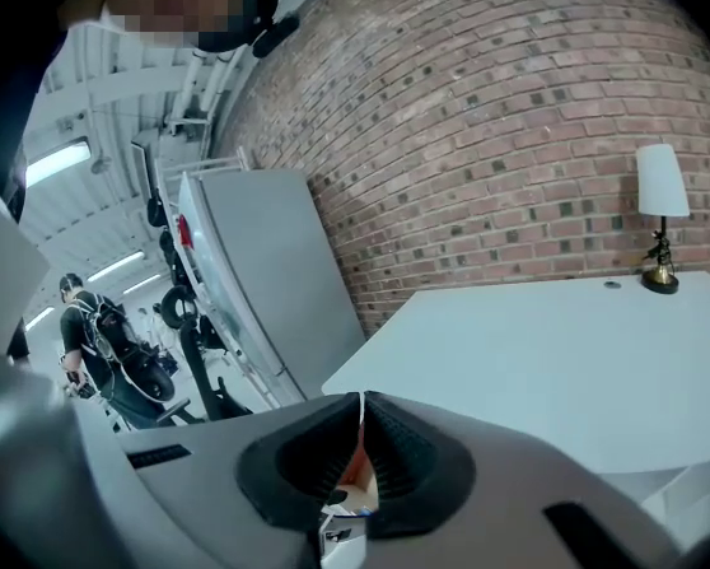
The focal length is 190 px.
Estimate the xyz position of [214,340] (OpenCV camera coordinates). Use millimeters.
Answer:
(-805, 310, 942)

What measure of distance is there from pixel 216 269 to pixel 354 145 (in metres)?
0.721

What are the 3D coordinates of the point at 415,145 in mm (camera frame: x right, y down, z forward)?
(209, -498, 586)

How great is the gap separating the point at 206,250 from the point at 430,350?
30.76 inches

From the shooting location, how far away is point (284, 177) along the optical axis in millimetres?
799

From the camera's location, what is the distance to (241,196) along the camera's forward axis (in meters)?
0.653

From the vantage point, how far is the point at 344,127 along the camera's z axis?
0.712 m

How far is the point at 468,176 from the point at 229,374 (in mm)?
3256

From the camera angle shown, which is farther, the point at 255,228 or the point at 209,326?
the point at 209,326

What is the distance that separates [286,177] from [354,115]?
0.401 meters

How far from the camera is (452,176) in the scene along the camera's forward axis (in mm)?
561

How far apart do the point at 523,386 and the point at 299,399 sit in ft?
2.638

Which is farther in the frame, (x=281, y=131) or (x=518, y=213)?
(x=281, y=131)

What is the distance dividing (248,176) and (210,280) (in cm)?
46.3

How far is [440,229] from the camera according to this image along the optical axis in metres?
0.664

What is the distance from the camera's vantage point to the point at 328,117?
0.728 meters

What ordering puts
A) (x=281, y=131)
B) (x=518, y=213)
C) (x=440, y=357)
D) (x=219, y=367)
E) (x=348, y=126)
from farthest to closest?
(x=219, y=367) → (x=281, y=131) → (x=348, y=126) → (x=518, y=213) → (x=440, y=357)

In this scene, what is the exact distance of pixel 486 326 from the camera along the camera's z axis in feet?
1.443

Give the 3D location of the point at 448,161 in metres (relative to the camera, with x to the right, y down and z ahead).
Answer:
(0.309, -0.421, 0.546)

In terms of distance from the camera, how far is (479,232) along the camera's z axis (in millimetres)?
581

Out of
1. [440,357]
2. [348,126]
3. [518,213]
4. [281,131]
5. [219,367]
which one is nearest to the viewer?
[440,357]

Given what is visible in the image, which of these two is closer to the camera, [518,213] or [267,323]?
[518,213]

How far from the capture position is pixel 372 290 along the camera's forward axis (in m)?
1.001
